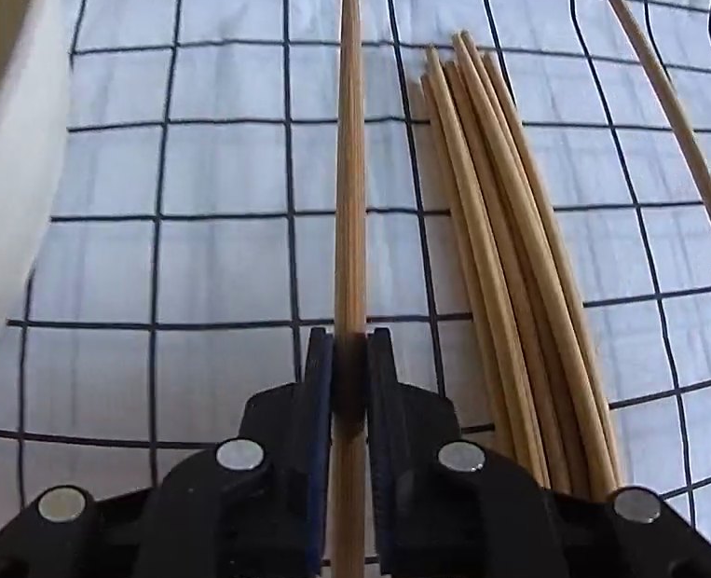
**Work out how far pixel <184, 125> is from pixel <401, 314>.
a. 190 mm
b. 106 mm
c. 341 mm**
b

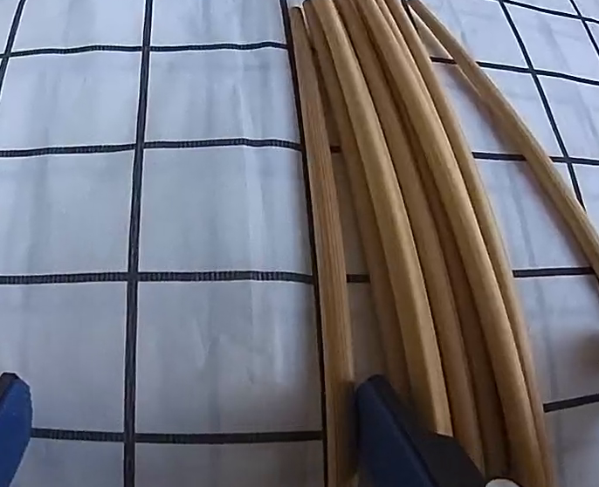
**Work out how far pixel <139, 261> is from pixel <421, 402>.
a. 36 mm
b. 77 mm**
b

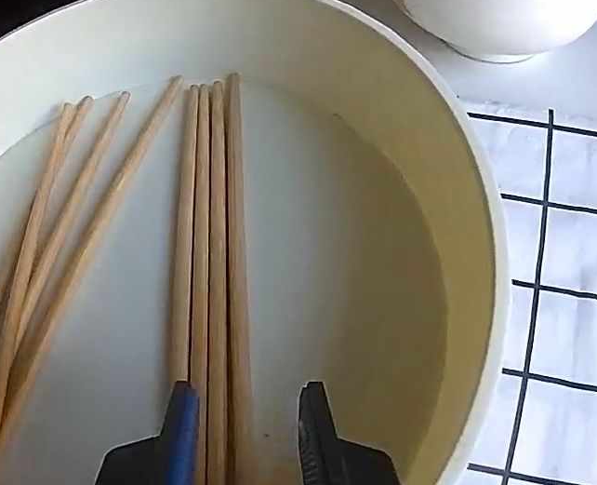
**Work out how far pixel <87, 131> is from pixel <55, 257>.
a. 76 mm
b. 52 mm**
a

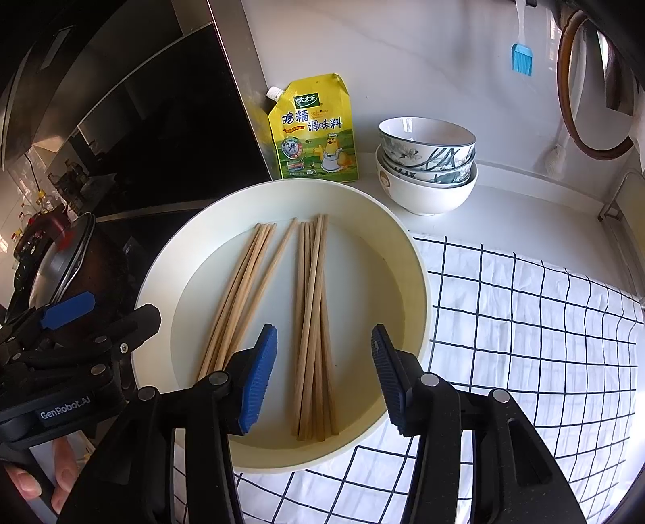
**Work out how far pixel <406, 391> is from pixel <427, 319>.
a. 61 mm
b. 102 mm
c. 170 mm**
b

